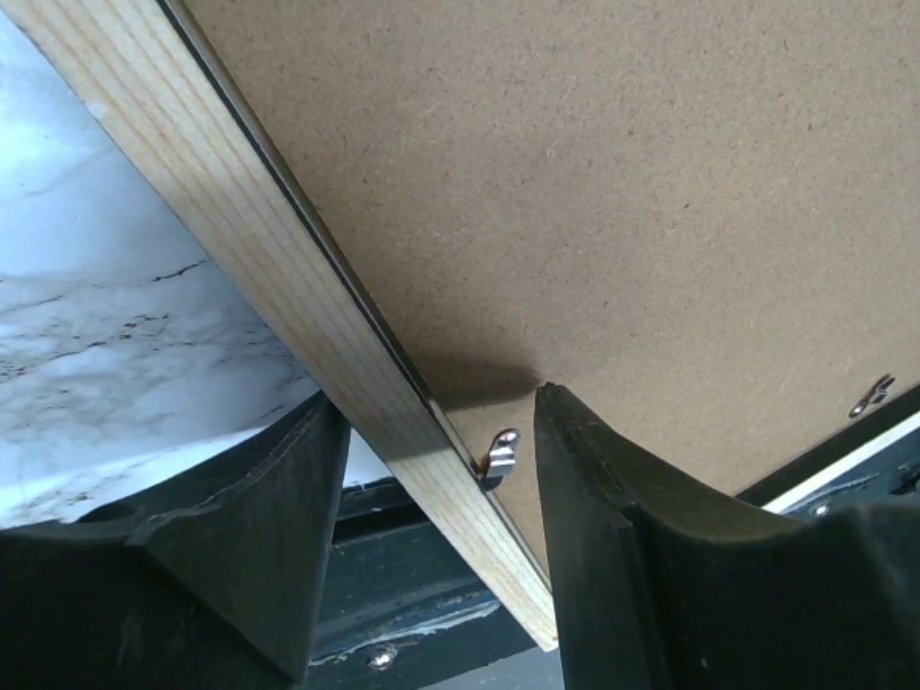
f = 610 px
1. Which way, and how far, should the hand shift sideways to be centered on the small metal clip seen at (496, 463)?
Right: 1.3 centimetres
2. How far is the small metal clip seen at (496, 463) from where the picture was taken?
17.1 centimetres
